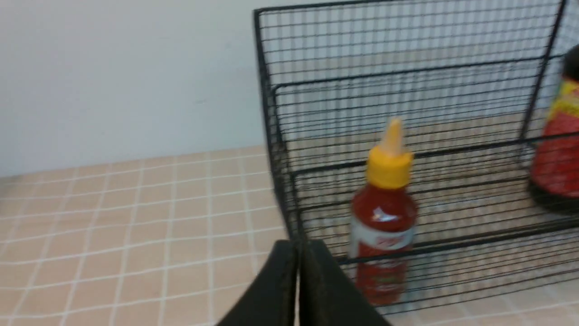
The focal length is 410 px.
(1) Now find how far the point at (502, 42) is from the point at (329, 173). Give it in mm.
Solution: 331 mm
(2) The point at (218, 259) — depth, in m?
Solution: 0.457 m
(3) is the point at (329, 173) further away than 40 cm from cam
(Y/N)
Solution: Y
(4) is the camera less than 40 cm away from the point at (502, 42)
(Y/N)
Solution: N
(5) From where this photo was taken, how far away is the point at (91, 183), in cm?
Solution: 58.6 cm
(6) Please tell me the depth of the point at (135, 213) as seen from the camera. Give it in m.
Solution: 0.529 m
